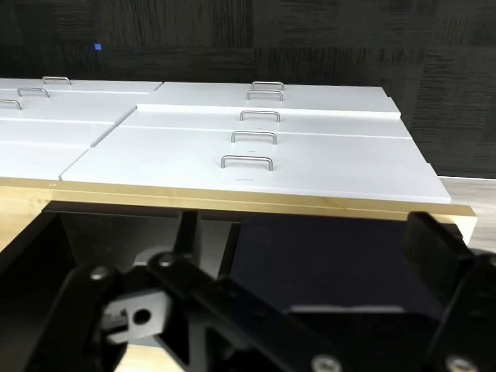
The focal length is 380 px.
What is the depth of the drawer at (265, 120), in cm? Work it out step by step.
Real span ≈ 75.3 cm
Edge pixels: (129, 115), (405, 126)
Span in the image = √((405 - 129)² + (126 - 115)²) = 276 px
Depth = focal length · real span / span in the image = 380 · 75.3 / 276 = 103.7 cm
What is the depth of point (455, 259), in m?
0.13
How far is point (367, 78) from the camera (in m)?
1.38
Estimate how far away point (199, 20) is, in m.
1.36
